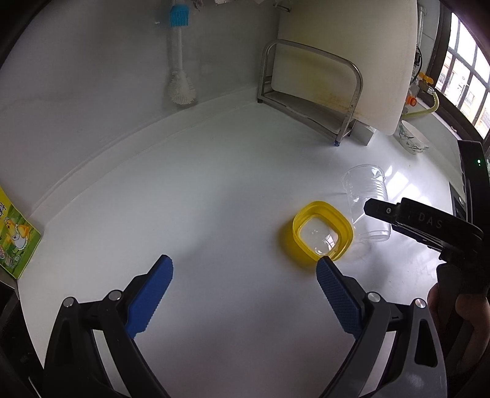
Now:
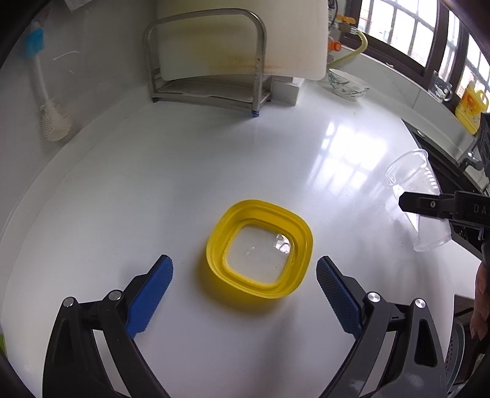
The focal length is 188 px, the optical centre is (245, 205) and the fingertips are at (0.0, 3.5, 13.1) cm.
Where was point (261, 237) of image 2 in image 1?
[322, 227]
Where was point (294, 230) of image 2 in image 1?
[343, 230]
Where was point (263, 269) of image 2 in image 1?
[318, 247]
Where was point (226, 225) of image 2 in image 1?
[305, 212]
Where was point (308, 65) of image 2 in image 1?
[384, 122]
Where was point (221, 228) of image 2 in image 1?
[302, 212]
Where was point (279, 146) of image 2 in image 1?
[348, 173]
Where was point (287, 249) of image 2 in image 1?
[334, 241]
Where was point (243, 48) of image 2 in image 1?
[342, 91]
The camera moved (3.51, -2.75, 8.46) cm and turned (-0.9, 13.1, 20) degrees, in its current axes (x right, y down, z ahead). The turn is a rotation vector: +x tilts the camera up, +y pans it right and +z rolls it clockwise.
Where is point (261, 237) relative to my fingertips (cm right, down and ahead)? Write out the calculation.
In image 1: (322, 227)
Lens distortion: small
With the camera's turn undone = (322, 227) rotated by (0.9, -13.1, -20) degrees = (278, 204)
Disparity in y = 204 - 237 = -33 px
Pixels from centre = 204 - 205 = -1 px
Depth = (focal length * move down - pixels from centre * move ahead) / disparity = (188 * (-2.75) - (-1) * 8.46) / (-33) = (-517 - (-8.46)) / (-33) = -508.54 / (-33) = 15.4 cm
Right of the camera = (x - centre x) * depth / focal length = (261 - 245) * 15.4 / 188 = 1.3 cm
Down from the camera = (y - centre y) * depth / focal length = (237 - 205) * 15.4 / 188 = 2.6 cm
Offset = (right, down, depth) - fingertips = (1.3, 2.6, 15.4) - (0.0, 3.5, 13.1) = (1.3, -0.9, 2.3) cm
Between the fingers? no
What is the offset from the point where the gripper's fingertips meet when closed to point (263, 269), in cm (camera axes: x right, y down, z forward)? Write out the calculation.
In image 1: (318, 247)
Lens distortion: small
With the camera's turn undone = (318, 247) rotated by (0.9, -13.1, -20) degrees = (281, 223)
Disparity in y = 223 - 269 = -46 px
Pixels from centre = 223 - 205 = 18 px
Depth = (focal length * move down - pixels from centre * move ahead) / disparity = (188 * (-2.75) - 18 * 8.46) / (-46) = (-517 - 152.28) / (-46) = -669.28 / (-46) = 14.5 cm
Right of the camera ~ 1.5 cm
Down from the camera ~ 5.2 cm
Offset = (right, down, depth) - fingertips = (1.5, 5.2, 14.5) - (0.0, 3.5, 13.1) = (1.5, 1.7, 1.4) cm
Between the fingers? no
